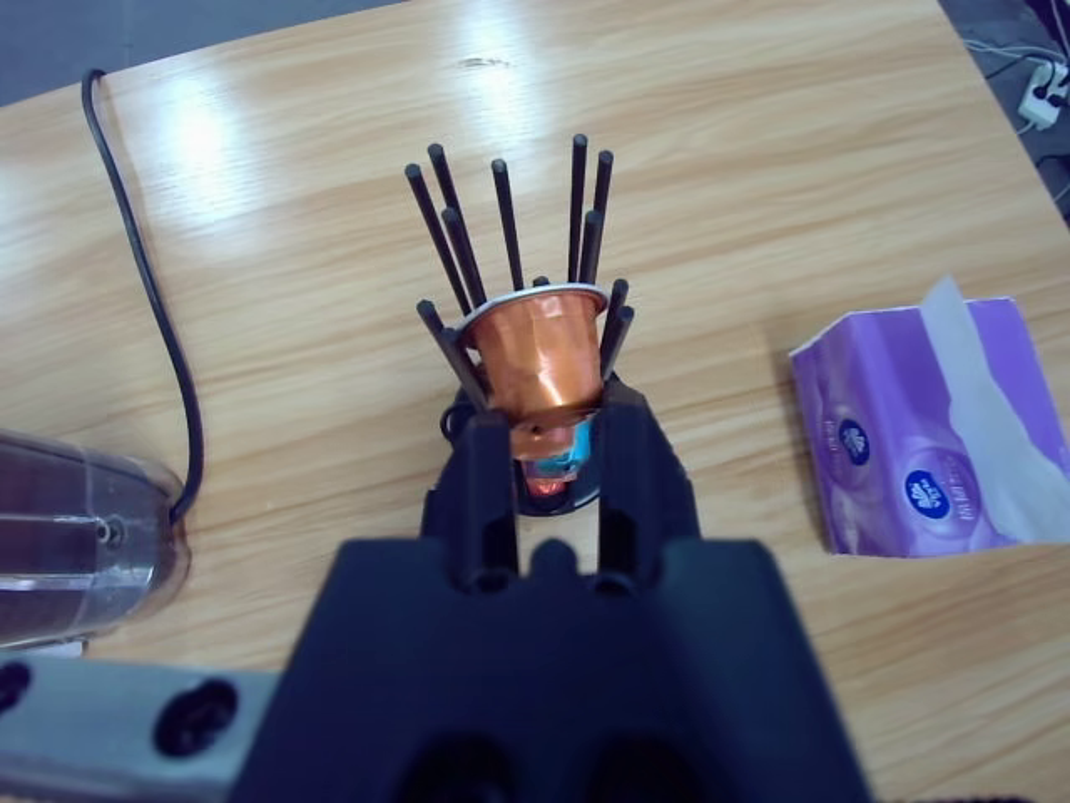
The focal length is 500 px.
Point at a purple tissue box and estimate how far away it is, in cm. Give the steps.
Location: (928, 429)
Edges: (908, 307), (959, 552)
Apparent size = √((959 - 908)² + (552 - 307)²) = 250 px
True size ≈ 11.9 cm
Distance from the camera = focal length · true size / apparent size = 500 · 11.9 / 250 = 23.8 cm
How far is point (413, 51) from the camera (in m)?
0.367
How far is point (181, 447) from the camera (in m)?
0.299
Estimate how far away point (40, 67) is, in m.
1.309
